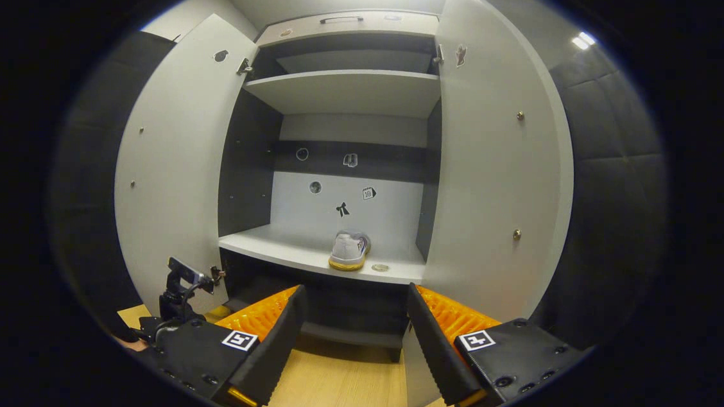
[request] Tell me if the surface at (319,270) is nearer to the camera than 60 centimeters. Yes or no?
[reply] Yes.
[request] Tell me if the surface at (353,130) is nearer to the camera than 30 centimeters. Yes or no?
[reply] No.
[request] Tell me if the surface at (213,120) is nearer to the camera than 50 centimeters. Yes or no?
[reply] Yes.
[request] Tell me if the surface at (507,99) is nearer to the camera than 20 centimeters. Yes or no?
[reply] Yes.
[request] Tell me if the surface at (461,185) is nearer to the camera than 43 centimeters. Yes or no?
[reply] Yes.
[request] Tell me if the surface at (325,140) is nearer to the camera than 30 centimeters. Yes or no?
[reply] No.
